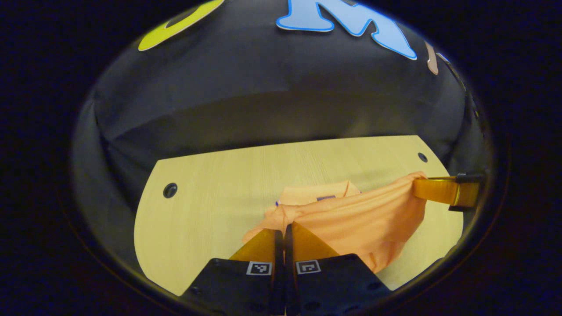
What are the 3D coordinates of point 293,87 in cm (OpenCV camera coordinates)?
(2.6, -18.1, 26.3)

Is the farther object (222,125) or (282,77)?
(222,125)

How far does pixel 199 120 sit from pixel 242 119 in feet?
0.38

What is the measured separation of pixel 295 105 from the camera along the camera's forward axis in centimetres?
30.4

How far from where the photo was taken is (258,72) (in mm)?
228

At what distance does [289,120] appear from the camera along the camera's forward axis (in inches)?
13.48

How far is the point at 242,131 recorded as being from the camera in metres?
0.36

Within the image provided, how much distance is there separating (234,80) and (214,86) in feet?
0.16

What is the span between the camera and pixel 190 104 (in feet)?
0.85

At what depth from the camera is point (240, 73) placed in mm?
225

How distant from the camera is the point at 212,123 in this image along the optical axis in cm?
32.0

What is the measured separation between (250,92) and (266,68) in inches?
2.85

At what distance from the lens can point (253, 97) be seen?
0.28m

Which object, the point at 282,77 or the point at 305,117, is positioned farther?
the point at 305,117

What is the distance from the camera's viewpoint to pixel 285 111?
0.32 metres

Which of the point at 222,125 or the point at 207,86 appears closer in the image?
the point at 207,86

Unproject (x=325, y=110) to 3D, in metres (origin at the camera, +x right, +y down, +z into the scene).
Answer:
(0.110, -0.144, 0.319)

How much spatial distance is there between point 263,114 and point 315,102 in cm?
12.9

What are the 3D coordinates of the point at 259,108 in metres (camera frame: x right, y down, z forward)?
(-0.050, -0.140, 0.304)

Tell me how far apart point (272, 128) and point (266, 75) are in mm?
160

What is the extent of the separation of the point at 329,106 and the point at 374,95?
5.53 inches
